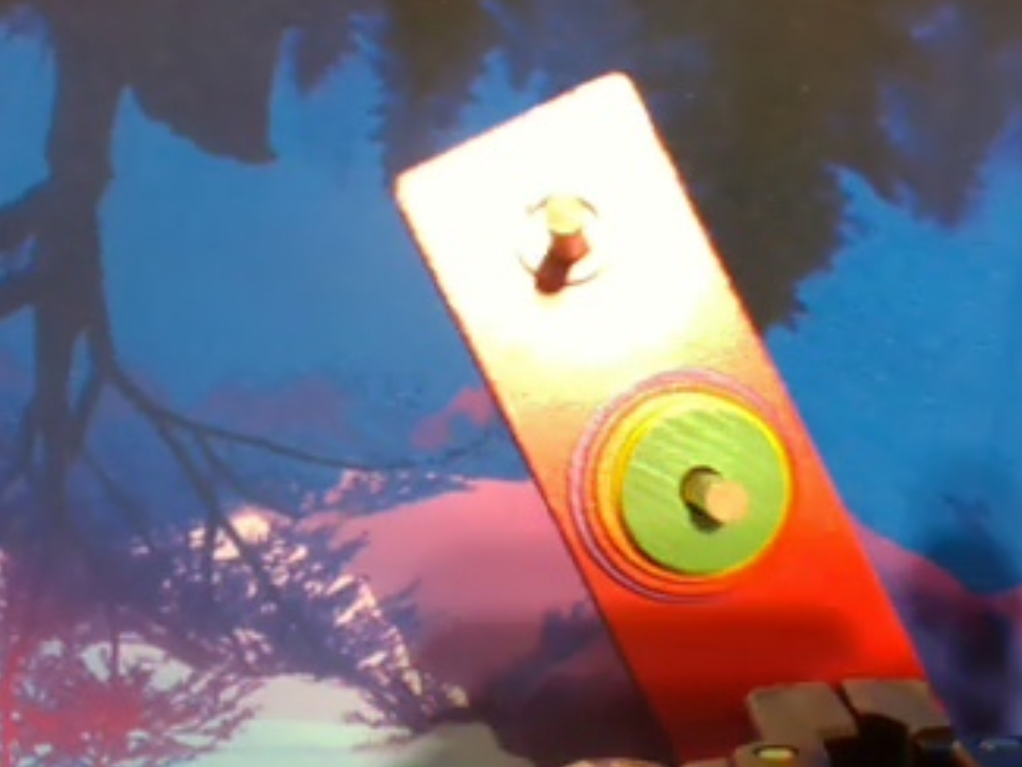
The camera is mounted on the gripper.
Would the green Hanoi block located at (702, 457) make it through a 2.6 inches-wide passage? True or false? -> True.
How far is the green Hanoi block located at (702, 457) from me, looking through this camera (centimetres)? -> I'd say 28.3 centimetres.
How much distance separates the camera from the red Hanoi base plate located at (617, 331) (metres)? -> The camera is 0.319 metres from the red Hanoi base plate located at (617, 331).
